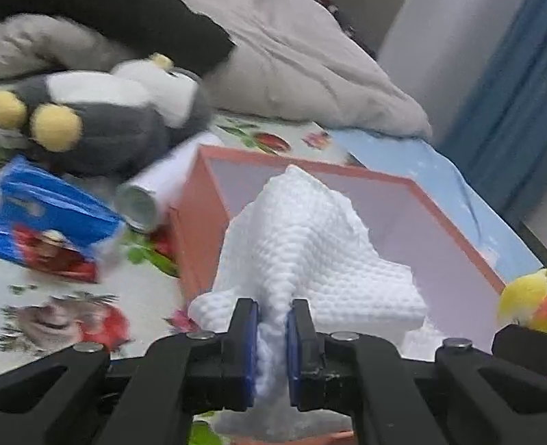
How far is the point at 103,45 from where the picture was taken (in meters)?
0.730

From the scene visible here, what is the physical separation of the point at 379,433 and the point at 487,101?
2.809m

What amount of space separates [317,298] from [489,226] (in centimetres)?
91.3

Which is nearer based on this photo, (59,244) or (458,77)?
(59,244)

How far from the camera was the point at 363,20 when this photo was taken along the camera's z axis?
2.223 metres

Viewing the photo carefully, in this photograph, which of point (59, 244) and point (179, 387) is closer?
point (179, 387)

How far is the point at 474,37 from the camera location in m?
2.308

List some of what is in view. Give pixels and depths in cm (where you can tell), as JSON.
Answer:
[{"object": "grey plush", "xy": [110, 119], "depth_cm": 54.0}, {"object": "white cloth", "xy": [309, 242], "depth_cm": 17.1}, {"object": "blue packet", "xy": [42, 229]}]

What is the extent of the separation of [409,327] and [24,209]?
16.79 inches

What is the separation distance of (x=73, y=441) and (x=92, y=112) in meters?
0.507

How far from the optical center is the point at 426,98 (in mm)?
2479

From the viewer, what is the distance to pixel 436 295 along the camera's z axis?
0.622m

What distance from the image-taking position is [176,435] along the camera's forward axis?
0.071m

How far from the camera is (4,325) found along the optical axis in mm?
396

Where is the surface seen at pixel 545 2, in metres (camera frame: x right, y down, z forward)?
(1.401, -1.107, 2.182)

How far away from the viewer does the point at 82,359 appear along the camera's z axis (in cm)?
9.2

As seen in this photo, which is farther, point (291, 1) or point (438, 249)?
point (291, 1)

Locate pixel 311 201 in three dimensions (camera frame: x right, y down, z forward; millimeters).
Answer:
(14, -7, 182)
